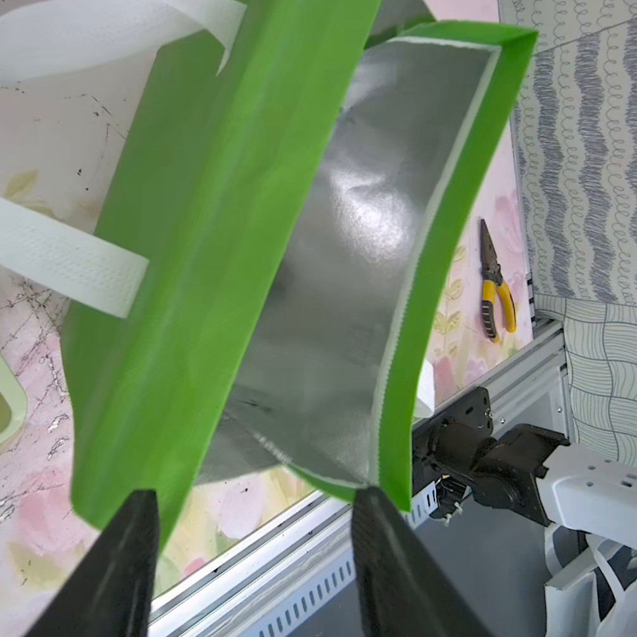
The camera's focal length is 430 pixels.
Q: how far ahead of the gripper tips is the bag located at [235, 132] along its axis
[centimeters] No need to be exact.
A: 7 centimetres
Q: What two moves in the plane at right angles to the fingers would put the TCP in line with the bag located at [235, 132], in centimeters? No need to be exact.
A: 1 centimetre left, 7 centimetres up
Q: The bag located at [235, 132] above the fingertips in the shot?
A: yes
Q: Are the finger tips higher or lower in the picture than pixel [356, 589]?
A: higher
